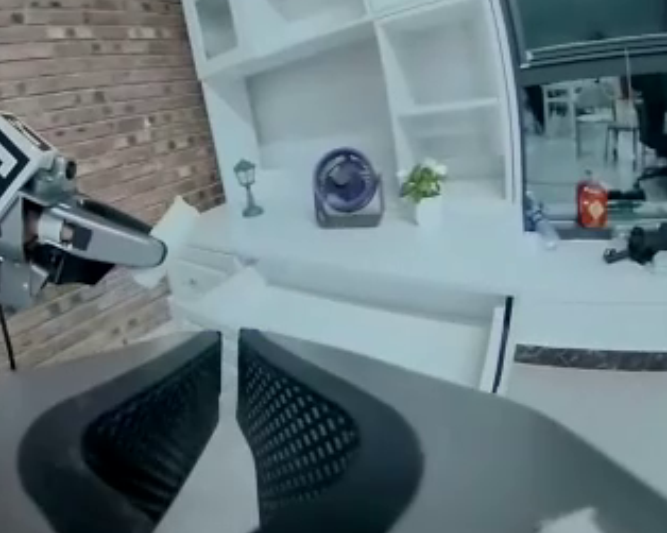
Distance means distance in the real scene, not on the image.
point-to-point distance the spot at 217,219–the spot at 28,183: 34.8 in
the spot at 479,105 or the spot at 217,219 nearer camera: the spot at 479,105
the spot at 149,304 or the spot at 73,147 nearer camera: the spot at 73,147
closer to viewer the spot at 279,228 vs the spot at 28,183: the spot at 28,183
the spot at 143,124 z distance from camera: 36.9 in
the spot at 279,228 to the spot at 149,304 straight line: 25.2 in
